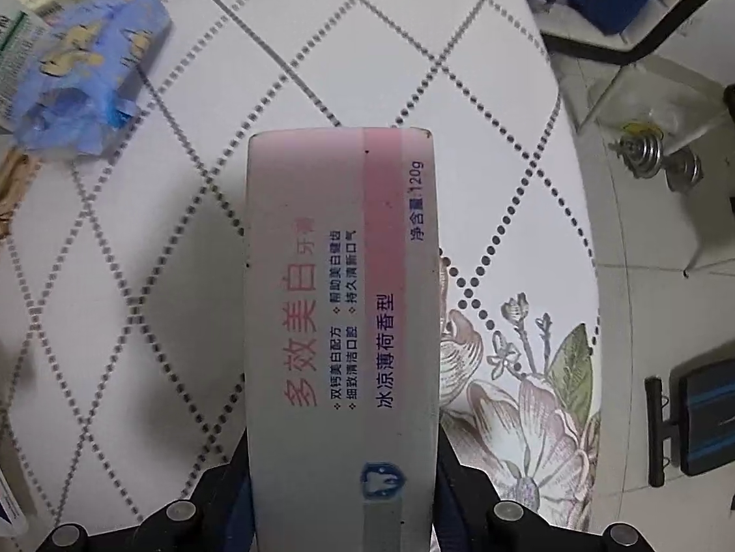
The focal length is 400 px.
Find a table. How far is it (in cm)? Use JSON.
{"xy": [230, 83], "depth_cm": 14.9}
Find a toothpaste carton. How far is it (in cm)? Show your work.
Position in the image: (339, 410)
Edges: (247, 432), (437, 432)
Size in the image = 437 − 247 = 190 px
Real size ≈ 4.2 cm
Depth = focal length × real size ÷ size in the image = 400 × 4.2 ÷ 190 = 8.8 cm
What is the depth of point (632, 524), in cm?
79.9
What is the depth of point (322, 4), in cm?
14.7
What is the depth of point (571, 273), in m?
0.138
